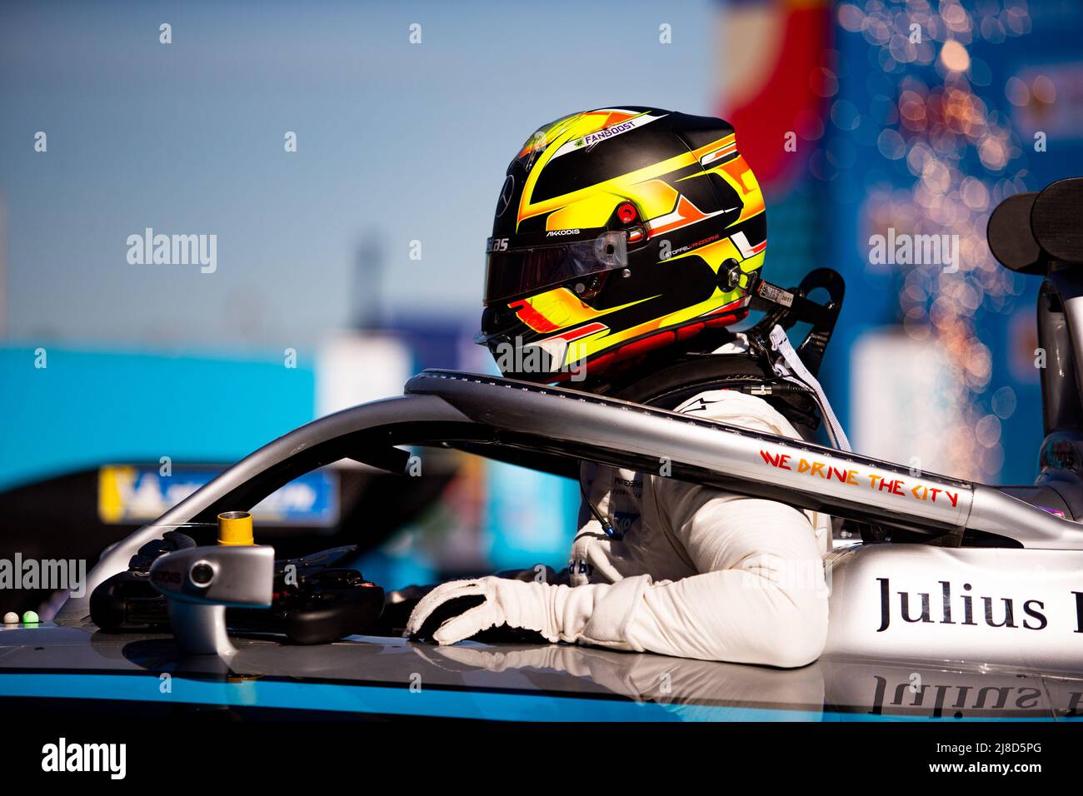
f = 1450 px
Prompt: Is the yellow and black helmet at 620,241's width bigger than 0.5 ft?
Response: yes

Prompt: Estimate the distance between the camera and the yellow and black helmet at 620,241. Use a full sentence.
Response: The yellow and black helmet at 620,241 lies at roughly 5.0 ft from the camera.

